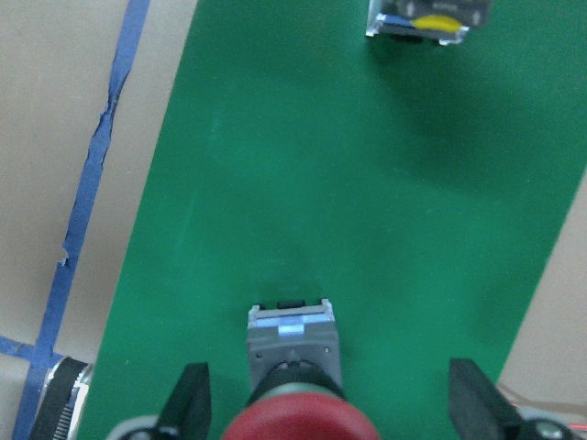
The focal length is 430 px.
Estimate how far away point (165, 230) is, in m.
0.154
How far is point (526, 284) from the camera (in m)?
0.157
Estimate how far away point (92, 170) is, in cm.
22.4
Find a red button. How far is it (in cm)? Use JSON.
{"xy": [298, 416], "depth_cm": 11.1}
